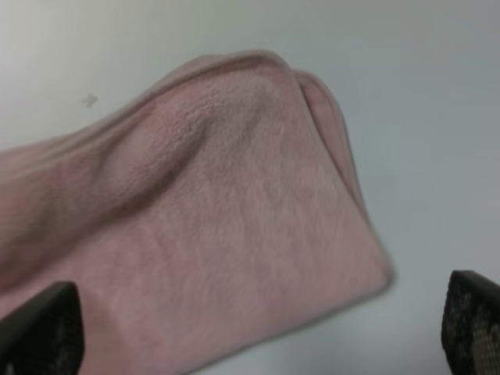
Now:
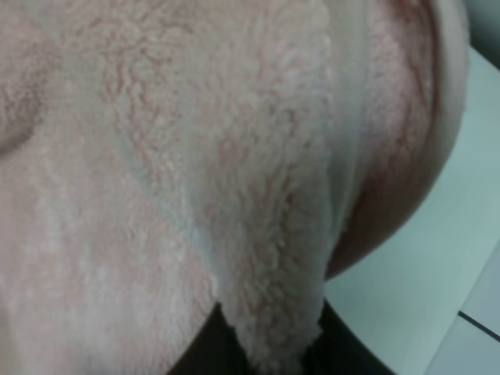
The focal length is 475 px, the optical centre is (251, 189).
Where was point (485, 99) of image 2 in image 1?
out of view
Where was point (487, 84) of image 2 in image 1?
out of view
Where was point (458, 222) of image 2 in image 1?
out of view
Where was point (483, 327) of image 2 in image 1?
out of view
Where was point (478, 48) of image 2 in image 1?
out of view
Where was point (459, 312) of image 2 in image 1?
out of view
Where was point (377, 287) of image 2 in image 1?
out of view
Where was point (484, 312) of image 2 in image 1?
out of view
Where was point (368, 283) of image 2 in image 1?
out of view
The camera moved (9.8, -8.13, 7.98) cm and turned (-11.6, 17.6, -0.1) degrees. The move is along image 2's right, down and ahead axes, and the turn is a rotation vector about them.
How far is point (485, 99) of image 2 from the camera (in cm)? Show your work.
Match in image 1: out of view, so can't triangulate
Depth by eye ≈ 37.1 cm
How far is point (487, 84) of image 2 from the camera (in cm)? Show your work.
Match in image 1: out of view, so can't triangulate
Depth by eye ≈ 36.8 cm
